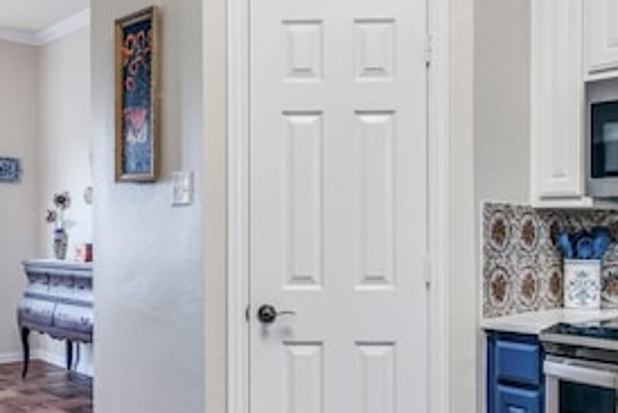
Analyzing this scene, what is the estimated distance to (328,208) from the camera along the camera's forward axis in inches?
97.8

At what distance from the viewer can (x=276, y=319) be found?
97.1 inches

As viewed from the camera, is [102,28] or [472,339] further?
[102,28]

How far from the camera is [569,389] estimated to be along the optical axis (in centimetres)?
228

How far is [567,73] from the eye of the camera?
264cm

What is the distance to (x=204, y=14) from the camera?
251 centimetres

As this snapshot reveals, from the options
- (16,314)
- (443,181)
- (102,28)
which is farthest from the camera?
(16,314)

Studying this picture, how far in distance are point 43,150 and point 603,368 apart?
18.6ft

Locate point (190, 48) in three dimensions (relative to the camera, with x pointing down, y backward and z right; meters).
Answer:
(-0.56, -2.56, -0.42)

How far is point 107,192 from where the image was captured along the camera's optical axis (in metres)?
3.01

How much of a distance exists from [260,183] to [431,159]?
1.95 feet

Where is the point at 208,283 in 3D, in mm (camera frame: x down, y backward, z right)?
(270, -2486, -352)

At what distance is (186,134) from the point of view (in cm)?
259

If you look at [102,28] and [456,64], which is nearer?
[456,64]

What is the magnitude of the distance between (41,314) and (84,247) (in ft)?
2.21

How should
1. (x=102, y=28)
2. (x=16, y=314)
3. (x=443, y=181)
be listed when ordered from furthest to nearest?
(x=16, y=314) > (x=102, y=28) > (x=443, y=181)

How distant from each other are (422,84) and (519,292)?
0.87 metres

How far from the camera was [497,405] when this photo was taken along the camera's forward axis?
8.10ft

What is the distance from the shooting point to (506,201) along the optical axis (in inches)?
102

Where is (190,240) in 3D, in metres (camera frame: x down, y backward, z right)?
(0.12, -2.55, -0.42)

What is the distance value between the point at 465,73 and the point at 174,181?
3.62ft

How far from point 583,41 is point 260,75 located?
116cm

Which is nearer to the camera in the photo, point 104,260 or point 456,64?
point 456,64
